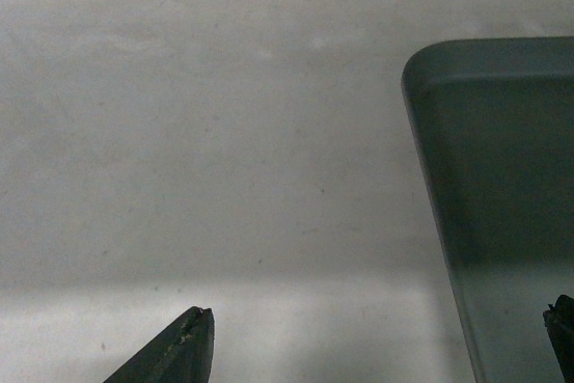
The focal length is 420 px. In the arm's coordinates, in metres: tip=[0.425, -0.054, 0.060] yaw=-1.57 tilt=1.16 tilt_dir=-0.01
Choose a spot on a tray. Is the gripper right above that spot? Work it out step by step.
Tray: pixel (538, 131)
Going straight down, the gripper lands at: (365, 358)
Gap right in the picture ≈ 0.083 m
Gap up in the picture ≈ 0.100 m
Picture right, in the arm's axes = (cos(yaw), sin(yaw)) = (cos(-1.57), sin(-1.57)) = (0.001, -1.000)
Picture up, in the arm's axes = (-sin(yaw), cos(yaw)) = (1.000, 0.001)
Move = gap right × picture right + gap up × picture up = 0.083 × (0.001, -1.000) + 0.100 × (1.000, 0.001) = (0.100, -0.083) m
New position = tip + move = (0.425, -0.054) + (0.100, -0.083) = (0.525, -0.137) m
Length of the move = √(0.100² + (-0.083)²) = 0.130 m
Lined up (within 0.02 m)? 0.130 ≥ 0.02, so no
